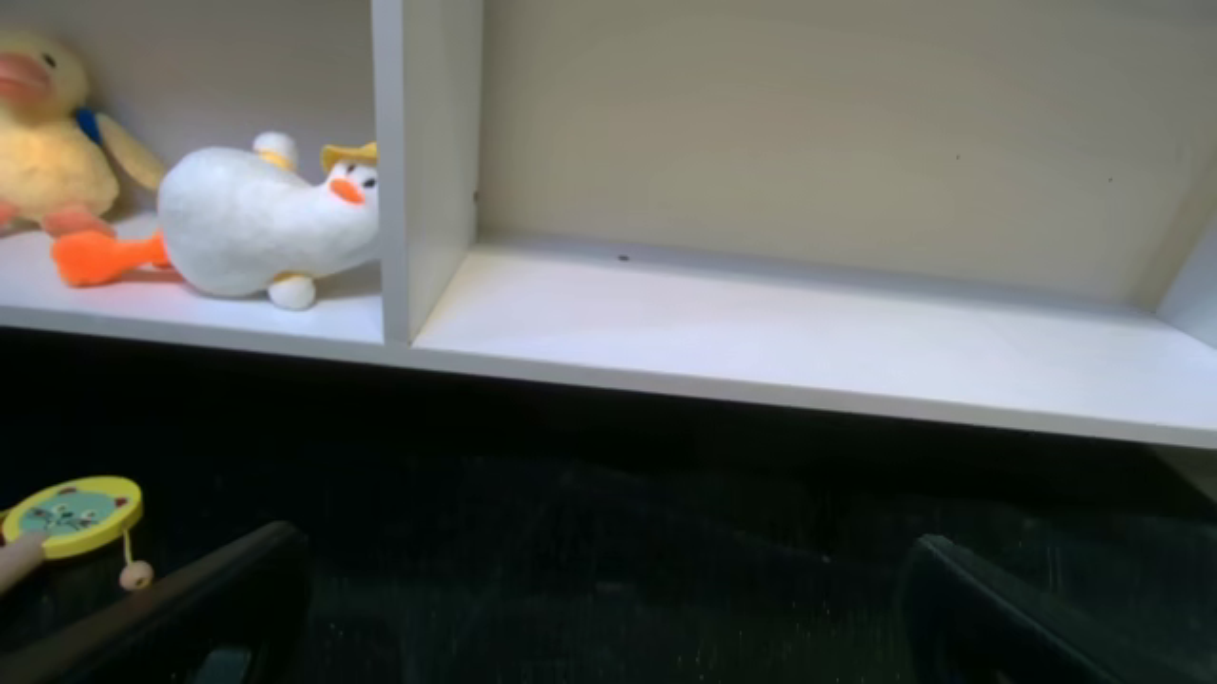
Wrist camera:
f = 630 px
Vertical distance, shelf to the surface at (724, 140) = 8.5 cm
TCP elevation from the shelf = 8.4 cm
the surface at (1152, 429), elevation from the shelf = 0.0 cm
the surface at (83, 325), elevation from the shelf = 0.0 cm
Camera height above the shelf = 15.8 cm
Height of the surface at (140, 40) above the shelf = 10.3 cm
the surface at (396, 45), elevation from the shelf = 13.5 cm
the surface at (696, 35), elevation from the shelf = 15.0 cm
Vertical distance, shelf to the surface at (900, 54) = 15.6 cm
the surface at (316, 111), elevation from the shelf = 7.3 cm
